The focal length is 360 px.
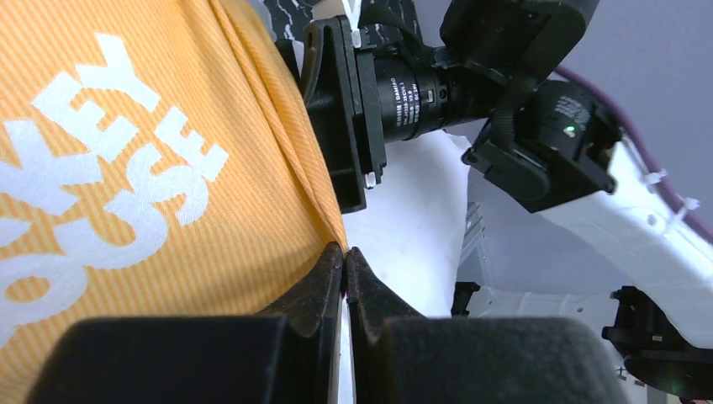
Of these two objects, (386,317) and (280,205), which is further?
(280,205)

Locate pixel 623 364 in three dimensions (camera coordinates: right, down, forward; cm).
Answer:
(26.0, 15.0, 34.1)

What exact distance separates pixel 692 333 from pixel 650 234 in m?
0.111

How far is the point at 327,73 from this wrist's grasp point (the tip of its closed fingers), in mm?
95

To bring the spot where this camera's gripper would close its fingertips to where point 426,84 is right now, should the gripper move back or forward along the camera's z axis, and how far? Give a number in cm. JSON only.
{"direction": "forward", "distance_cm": 7.6}

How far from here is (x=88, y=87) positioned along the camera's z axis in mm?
105

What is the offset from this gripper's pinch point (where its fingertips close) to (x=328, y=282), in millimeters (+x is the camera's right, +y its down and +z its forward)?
(-4, 3, -49)

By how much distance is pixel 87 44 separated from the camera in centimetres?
10.6

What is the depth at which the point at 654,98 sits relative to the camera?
20.11 inches

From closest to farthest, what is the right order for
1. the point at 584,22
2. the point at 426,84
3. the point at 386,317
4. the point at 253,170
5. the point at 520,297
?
1. the point at 386,317
2. the point at 253,170
3. the point at 584,22
4. the point at 426,84
5. the point at 520,297

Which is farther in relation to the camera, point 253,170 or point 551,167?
point 551,167

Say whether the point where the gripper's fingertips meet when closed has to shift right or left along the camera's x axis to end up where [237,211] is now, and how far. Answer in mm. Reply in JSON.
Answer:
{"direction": "left", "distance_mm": 37}

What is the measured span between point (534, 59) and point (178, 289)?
210 mm

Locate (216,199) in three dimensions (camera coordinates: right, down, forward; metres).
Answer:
(-0.046, -0.002, 0.124)

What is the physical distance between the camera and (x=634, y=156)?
24.7 cm

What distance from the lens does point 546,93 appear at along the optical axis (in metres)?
0.239

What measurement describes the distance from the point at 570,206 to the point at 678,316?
14.0 centimetres

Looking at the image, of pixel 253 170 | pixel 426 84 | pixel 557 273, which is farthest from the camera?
pixel 557 273

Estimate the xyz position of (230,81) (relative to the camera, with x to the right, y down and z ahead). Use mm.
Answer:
(-43, -44, 129)

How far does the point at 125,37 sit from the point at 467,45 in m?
0.175

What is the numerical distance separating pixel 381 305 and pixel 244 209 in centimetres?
6.7

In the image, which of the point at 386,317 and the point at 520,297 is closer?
the point at 386,317

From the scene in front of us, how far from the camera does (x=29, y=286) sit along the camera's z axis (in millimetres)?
94

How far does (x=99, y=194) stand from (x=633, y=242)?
31.4 centimetres

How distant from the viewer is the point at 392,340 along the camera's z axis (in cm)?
3.3

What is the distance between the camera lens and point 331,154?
0.204 m

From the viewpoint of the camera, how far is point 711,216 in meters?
0.534
